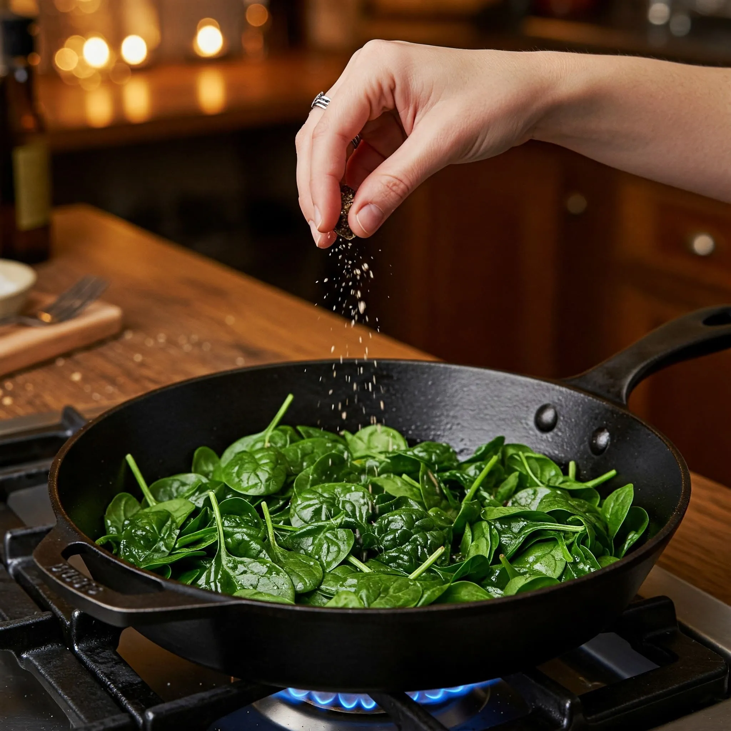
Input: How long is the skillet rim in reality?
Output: 280 mm
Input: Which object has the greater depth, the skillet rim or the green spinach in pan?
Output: The green spinach in pan
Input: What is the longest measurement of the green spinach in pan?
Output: 268 mm
